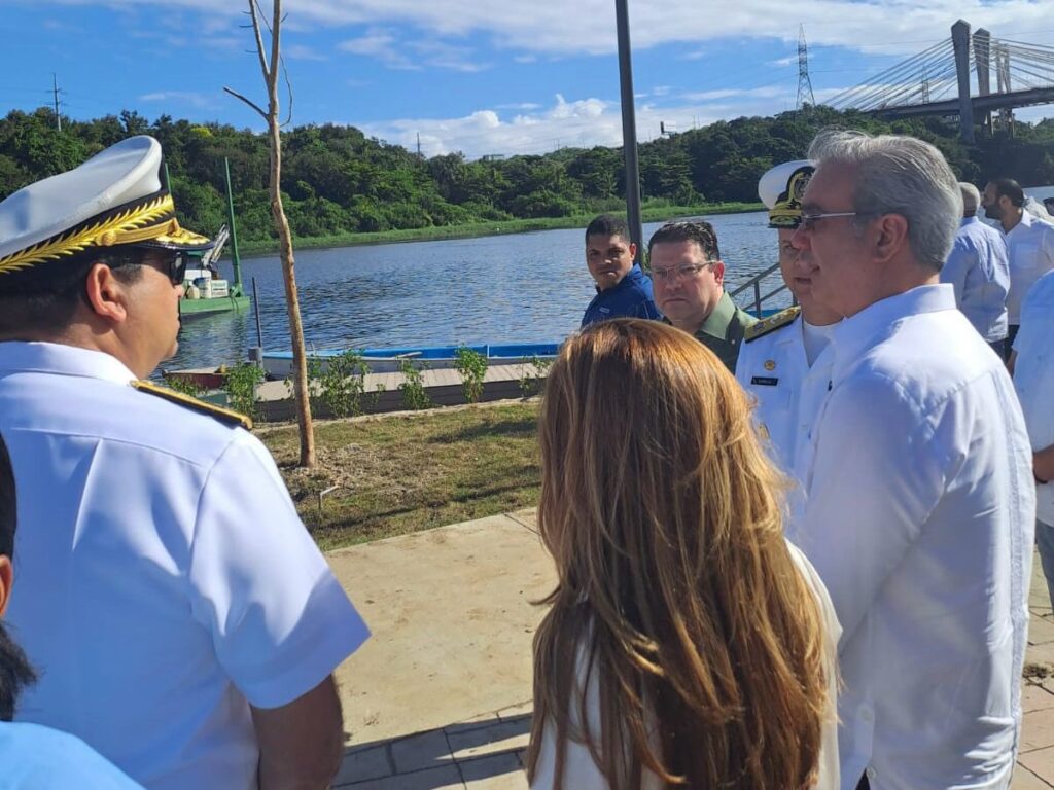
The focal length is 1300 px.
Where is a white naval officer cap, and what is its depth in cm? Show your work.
Location: (785, 191)
Opposite edges: (775, 226), (794, 162)
Apparent span = sqrt((794 - 775)**2 + (226 - 162)**2) = 67 px
Actual span ~ 13.5 cm
Distance = focal length * actual span / apparent span = 1300 * 13.5 / 67 = 261.9 cm
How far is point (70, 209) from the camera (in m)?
2.286
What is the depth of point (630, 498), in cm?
222.9
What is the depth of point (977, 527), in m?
2.317
